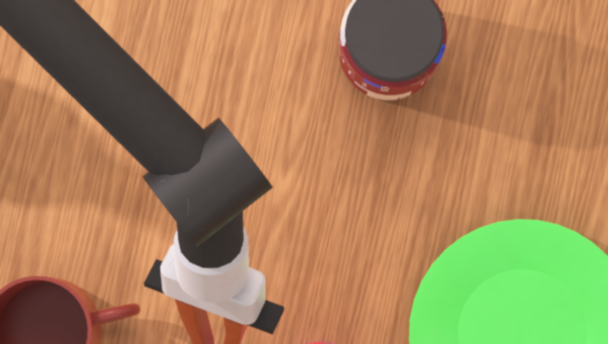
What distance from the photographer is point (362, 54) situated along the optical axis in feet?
5.527

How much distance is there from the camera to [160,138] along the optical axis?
1.295m

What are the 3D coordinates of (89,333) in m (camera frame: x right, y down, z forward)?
(-0.164, 0.124, 1.720)

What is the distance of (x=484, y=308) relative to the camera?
1.797 meters

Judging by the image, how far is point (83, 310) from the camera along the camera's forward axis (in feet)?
5.896

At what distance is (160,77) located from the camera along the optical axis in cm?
181.3

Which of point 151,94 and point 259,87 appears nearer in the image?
point 151,94

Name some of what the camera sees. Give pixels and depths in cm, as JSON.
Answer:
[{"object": "mug", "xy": [53, 313], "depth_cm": 179.7}]

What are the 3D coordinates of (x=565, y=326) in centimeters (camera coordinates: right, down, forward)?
(20.9, 12.4, 179.6)

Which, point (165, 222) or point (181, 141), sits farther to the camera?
point (165, 222)

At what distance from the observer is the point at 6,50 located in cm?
181.4

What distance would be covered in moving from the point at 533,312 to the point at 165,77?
1.150ft

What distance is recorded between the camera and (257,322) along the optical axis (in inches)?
56.52

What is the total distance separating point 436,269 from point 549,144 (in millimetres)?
138

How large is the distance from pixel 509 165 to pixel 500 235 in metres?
0.059

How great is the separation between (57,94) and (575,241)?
1.417 feet

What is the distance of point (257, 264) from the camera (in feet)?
5.916

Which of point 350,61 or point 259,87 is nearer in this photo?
point 350,61
